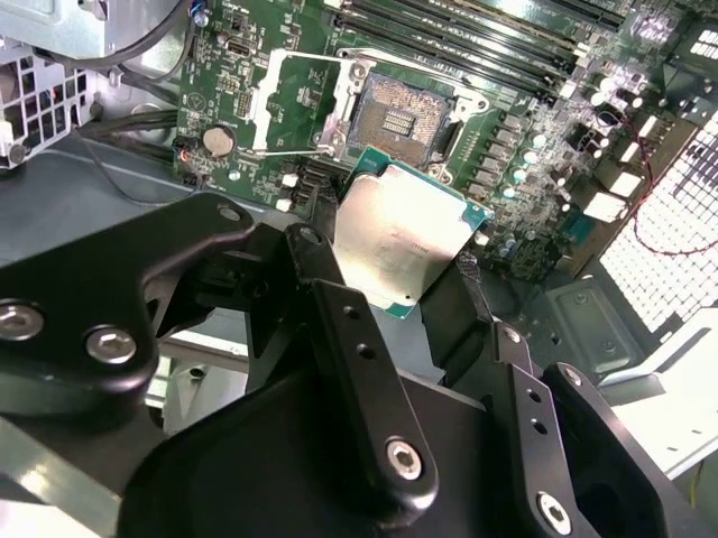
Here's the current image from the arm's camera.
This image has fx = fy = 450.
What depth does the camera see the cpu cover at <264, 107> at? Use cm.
24.5 centimetres.

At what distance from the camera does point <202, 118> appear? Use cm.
30.0 centimetres.

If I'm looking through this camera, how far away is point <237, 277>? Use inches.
4.2 inches.

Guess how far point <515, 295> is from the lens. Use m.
0.347 metres.

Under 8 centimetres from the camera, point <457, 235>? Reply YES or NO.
NO.

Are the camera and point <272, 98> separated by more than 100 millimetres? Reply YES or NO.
YES.

